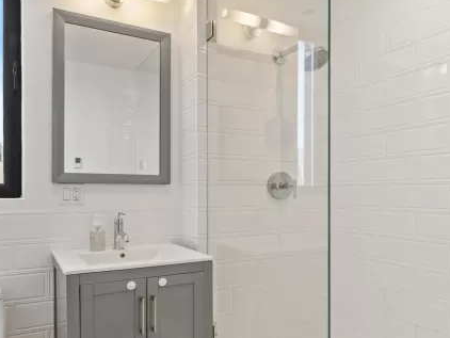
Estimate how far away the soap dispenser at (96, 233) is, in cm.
170.4
